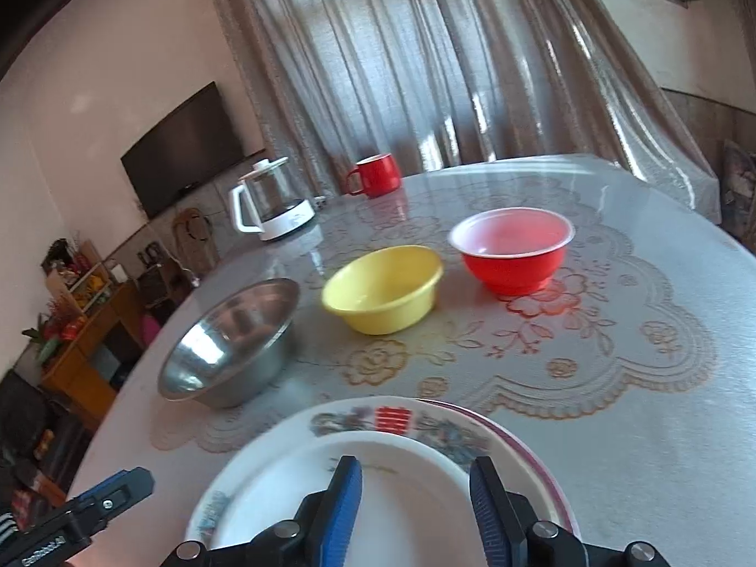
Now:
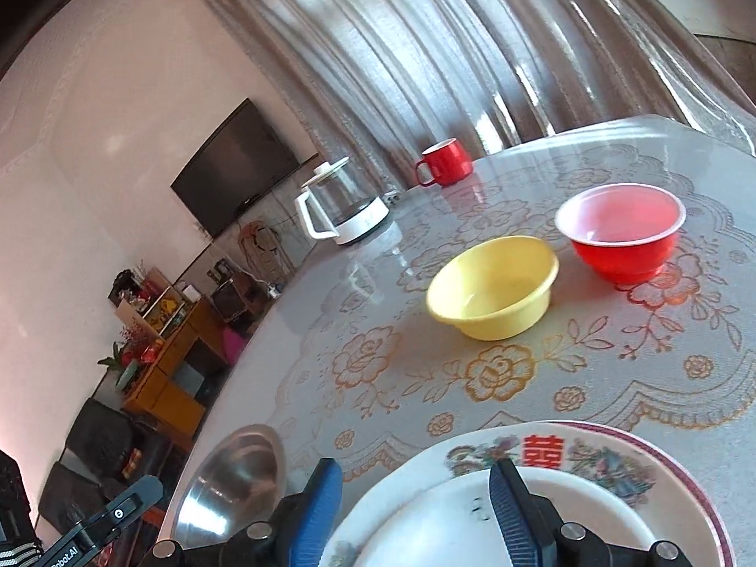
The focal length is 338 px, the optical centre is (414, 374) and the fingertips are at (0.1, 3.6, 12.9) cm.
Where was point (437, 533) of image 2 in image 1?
[299, 485]
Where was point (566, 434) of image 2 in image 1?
[413, 407]
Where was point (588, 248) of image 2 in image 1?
[473, 260]
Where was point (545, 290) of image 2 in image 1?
[425, 293]
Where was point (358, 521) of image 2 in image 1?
[232, 475]
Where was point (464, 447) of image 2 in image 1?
[326, 414]
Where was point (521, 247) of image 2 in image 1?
[414, 255]
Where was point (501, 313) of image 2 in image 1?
[380, 308]
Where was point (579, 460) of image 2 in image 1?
[423, 429]
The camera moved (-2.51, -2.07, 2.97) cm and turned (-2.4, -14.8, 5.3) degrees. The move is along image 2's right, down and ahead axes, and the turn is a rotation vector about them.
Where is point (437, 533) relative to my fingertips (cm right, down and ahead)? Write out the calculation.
Match in image 1: (299, 485)
Lens distortion: small
Without the rotation = (299, 485) rotated by (2.4, 14.8, -5.3) degrees = (400, 470)
Parallax in y = 470 - 533 = -63 px
Pixels from centre = 470 - 374 = 96 px
Depth = (focal length * move down - pixels from centre * move ahead) / parallax = (338 * (-2.07) - 96 * 2.97) / (-63) = (-699.66 - 285.12) / (-63) = -984.78 / (-63) = 15.6 cm
Right of the camera ~ 1.2 cm
Down from the camera ~ 8.0 cm
From the fingertips = (right, down, depth) - fingertips = (1.2, 8.0, 15.6) - (0.1, 3.6, 12.9) = (1.1, 4.4, 2.7) cm
Between the fingers? no
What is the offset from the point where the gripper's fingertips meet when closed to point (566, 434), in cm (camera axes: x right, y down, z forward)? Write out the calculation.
Match in image 1: (413, 407)
Lens distortion: too large to triangulate
Estimated depth ~ 14.8 cm
Right of the camera ~ 7.2 cm
Down from the camera ~ 2.8 cm
From the fingertips = (right, down, depth) - fingertips = (7.2, 2.8, 14.8) - (0.1, 3.6, 12.9) = (7.1, -0.8, 1.9) cm
Between the fingers? no
